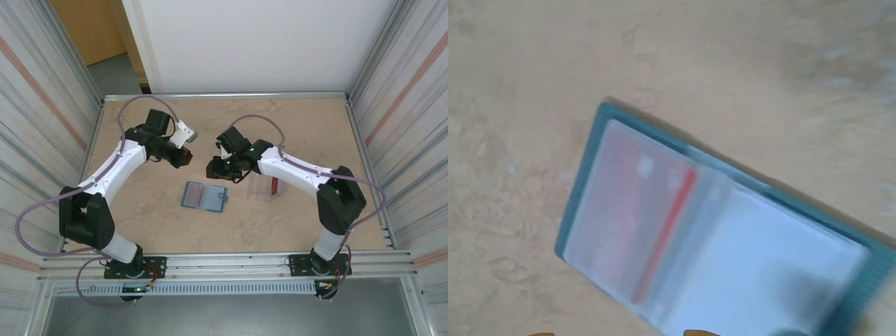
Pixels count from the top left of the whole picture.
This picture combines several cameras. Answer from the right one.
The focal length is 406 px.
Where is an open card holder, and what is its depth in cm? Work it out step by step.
Location: (753, 269)
Endpoints: (574, 184), (856, 327)
Size in the image = √((856 − 574)² + (327 − 184)²) = 316 px
Actual size ≈ 16.1 cm
Depth = focal length × actual size / size in the image = 406 × 16.1 / 316 = 20.7 cm
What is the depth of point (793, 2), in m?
0.168
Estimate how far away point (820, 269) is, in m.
0.174
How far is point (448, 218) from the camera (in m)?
0.333
